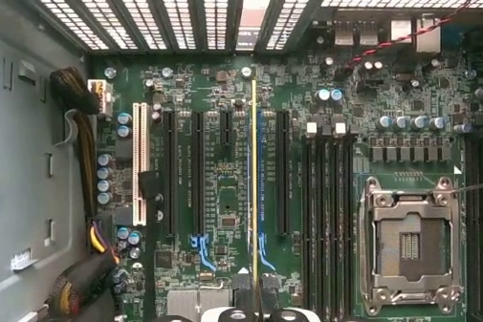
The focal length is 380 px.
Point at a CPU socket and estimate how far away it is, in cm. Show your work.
Location: (408, 228)
Opposite edges: (409, 192), (410, 304)
Size in pixels = √((410 − 409)² + (304 − 192)²) = 112 px
Physical size ≈ 8.3 cm
Depth = focal length × physical size ÷ size in pixels = 380 × 8.3 ÷ 112 = 28.2 cm
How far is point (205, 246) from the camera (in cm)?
26.5
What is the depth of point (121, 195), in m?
0.28
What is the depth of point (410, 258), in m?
0.28
